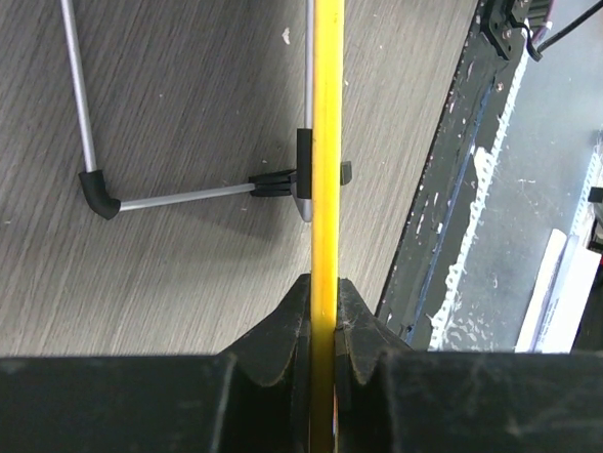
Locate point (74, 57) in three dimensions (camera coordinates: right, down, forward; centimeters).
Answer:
(-10.6, -7.9, 21.4)

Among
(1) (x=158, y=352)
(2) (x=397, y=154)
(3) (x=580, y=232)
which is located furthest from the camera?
(3) (x=580, y=232)

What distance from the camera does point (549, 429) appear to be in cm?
3.0

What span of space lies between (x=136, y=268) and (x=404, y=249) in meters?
0.255

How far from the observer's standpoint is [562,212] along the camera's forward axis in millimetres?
691

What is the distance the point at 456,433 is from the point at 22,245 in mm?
232

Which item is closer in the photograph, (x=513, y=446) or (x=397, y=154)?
(x=513, y=446)

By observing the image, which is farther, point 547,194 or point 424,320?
point 547,194

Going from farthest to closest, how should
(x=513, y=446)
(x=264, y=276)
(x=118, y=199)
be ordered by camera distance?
(x=264, y=276) > (x=118, y=199) > (x=513, y=446)

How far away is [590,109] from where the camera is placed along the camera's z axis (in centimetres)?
70.7

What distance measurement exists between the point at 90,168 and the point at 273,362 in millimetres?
187

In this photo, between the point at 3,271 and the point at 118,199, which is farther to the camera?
the point at 118,199

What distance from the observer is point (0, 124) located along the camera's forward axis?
20.1 centimetres

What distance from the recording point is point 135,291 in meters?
0.253

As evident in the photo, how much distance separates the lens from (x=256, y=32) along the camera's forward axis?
0.276 m

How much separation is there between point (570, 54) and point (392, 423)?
0.739m

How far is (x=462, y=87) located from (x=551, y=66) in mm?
226

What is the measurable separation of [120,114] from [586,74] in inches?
28.18

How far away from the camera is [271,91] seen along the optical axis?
0.955 ft

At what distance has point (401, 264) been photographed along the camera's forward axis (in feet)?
1.380

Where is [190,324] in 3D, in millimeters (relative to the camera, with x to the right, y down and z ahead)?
(-68, 61, 280)

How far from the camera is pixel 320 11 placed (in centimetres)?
9.0

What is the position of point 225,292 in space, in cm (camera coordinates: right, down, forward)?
(-4.9, 4.3, 29.3)
